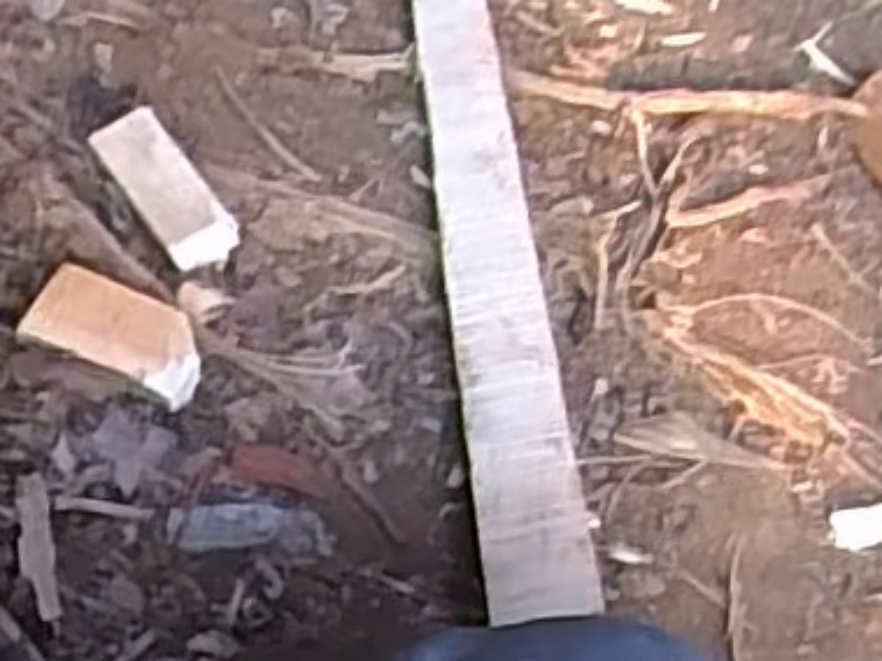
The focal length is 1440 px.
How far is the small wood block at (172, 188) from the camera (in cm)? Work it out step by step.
Edges: (116, 119), (222, 264)
True size ≈ 9.6 cm
Size in the image = √((222 − 116)² + (264 − 119)²) = 180 px
Depth = focal length × true size / size in the image = 1440 × 9.6 / 180 = 76.8 cm
